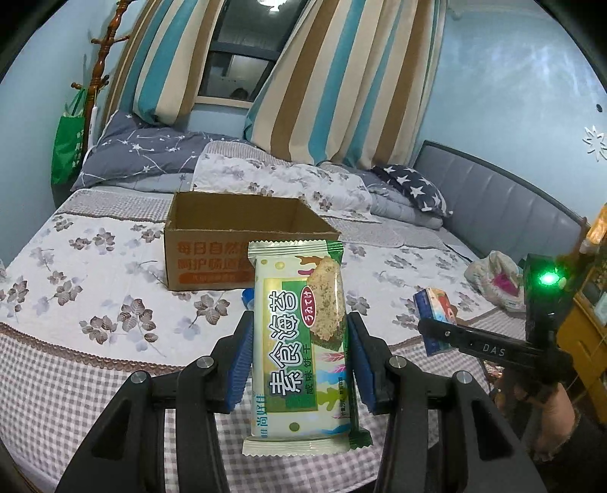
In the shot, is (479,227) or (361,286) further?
(479,227)

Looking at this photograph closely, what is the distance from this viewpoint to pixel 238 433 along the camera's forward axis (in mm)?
208

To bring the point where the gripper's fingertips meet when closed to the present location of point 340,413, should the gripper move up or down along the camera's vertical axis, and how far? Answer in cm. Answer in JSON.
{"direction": "down", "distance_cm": 3.1}

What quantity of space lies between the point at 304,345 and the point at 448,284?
0.774 meters

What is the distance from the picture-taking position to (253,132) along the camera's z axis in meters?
1.135

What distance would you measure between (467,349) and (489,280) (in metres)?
0.807

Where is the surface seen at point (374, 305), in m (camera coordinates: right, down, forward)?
(0.167, 0.105, 0.499)

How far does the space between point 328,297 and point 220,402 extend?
7.1cm

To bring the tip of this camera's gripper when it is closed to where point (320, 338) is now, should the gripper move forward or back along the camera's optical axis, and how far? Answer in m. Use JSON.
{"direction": "back", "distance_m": 0.027}

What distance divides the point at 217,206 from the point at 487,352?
57.6 cm

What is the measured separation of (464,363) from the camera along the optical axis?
0.376 m

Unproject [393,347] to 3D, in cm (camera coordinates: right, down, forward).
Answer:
(17.5, 16.6, 39.3)

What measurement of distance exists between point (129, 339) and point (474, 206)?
162.8 cm

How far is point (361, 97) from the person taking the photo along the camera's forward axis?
117.5 centimetres

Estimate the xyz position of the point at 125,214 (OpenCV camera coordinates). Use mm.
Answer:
(-504, -130, 529)

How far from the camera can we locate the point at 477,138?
1074 millimetres

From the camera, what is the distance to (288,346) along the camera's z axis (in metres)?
0.101

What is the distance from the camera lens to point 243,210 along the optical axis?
0.575 metres

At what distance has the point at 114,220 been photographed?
487 mm

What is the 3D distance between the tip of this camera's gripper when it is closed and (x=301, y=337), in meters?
0.027

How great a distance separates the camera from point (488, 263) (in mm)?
739

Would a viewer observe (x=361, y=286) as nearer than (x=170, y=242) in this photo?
No

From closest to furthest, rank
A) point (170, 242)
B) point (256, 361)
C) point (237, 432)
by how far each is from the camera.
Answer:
point (256, 361) → point (237, 432) → point (170, 242)

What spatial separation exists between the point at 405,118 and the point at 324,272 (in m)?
1.695

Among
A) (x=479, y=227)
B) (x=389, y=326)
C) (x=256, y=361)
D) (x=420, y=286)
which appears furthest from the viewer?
(x=479, y=227)

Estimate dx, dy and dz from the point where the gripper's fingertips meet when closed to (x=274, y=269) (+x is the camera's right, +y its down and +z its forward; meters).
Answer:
(-0.013, -0.029, -0.007)

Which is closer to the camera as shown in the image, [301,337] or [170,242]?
[301,337]
